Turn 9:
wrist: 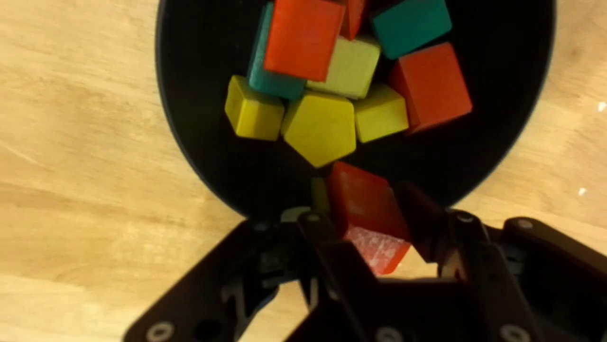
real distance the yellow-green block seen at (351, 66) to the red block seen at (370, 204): 70 mm
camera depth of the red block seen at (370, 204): 149 mm
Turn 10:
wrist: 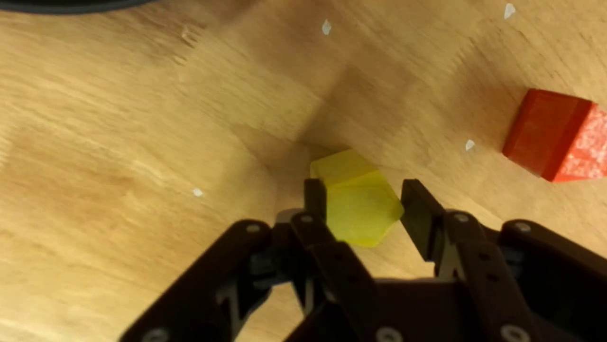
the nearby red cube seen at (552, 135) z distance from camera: 173 mm
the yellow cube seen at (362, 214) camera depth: 158 mm
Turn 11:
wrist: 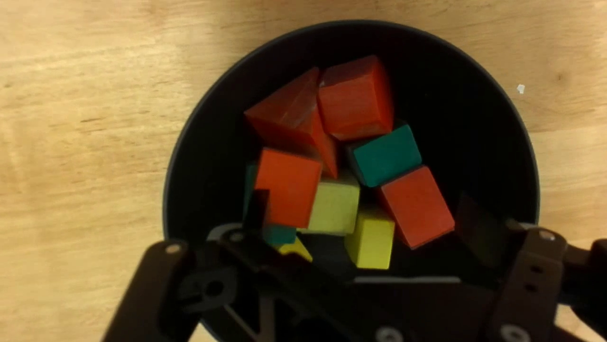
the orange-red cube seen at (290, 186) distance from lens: 160 mm
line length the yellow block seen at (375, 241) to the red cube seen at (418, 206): 29 mm
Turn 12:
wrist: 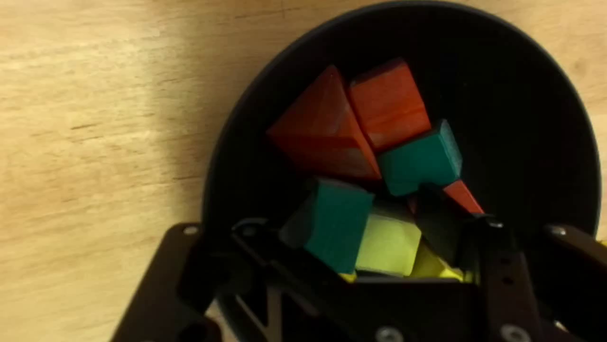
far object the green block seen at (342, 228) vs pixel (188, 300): the green block seen at (342, 228)
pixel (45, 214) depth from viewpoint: 174 mm
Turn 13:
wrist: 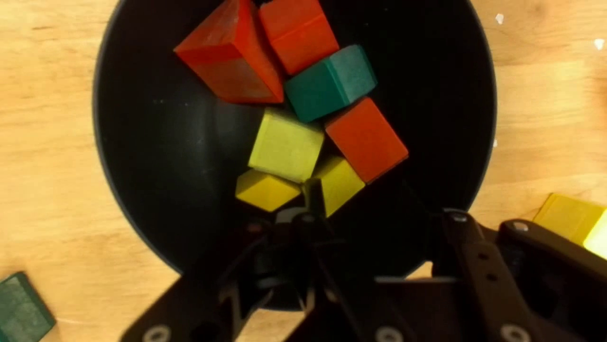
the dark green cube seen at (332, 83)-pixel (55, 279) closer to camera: the dark green cube seen at (332, 83)
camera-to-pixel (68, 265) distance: 209 mm
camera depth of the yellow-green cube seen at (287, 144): 179 mm
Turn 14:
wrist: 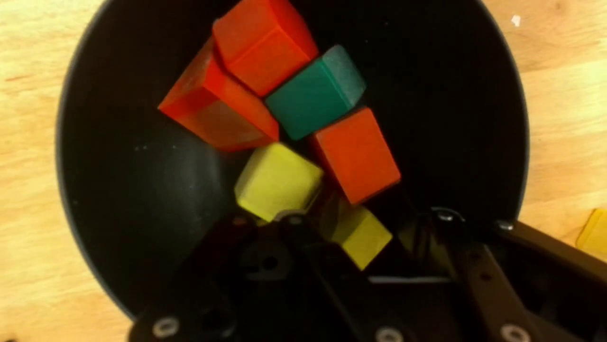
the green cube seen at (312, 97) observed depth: 136 mm
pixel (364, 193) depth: 147 mm
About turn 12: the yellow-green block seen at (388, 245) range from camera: 166 mm
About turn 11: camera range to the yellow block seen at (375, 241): 185 mm
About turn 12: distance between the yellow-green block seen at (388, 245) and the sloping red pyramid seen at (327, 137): 61 mm
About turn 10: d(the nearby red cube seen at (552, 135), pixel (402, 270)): 118 mm
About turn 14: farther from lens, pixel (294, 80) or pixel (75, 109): pixel (294, 80)
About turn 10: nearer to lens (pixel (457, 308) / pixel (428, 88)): pixel (457, 308)
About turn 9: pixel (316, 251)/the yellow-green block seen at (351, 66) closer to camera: pixel (316, 251)
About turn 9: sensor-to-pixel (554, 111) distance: 241 mm
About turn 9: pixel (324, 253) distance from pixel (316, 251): 3 mm
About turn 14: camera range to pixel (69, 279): 188 mm
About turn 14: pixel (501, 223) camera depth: 124 mm
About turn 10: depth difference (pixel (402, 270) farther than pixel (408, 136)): 39 mm
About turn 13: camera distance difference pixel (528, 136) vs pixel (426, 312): 146 mm
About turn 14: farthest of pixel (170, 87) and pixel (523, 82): pixel (523, 82)
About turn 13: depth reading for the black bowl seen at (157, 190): 161 mm
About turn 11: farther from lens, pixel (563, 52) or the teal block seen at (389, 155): pixel (563, 52)
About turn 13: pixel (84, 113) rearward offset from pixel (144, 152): 38 mm
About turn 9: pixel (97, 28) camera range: 185 mm
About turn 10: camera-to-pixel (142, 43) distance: 157 mm
